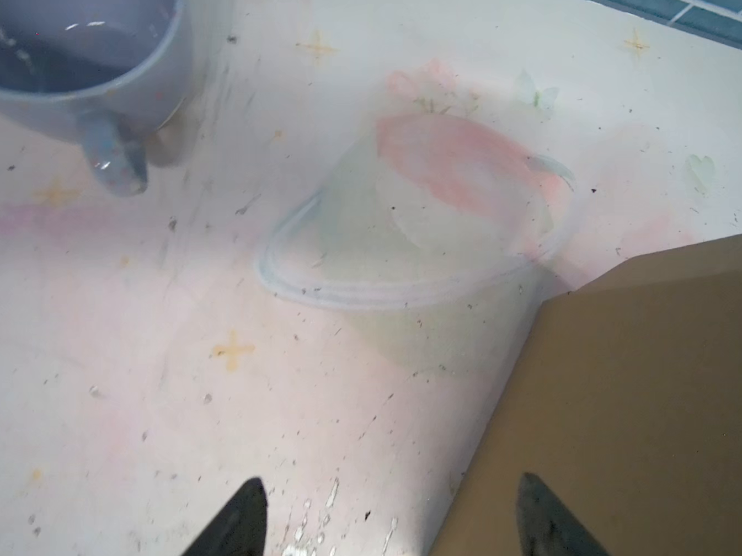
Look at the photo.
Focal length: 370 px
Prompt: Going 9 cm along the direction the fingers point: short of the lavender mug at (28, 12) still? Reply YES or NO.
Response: YES

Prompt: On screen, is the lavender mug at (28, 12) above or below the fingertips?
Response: above

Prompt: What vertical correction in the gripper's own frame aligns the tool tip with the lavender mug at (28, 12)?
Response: 11.9 cm up

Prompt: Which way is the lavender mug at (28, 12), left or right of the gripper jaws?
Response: left

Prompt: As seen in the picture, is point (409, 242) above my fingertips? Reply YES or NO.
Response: YES

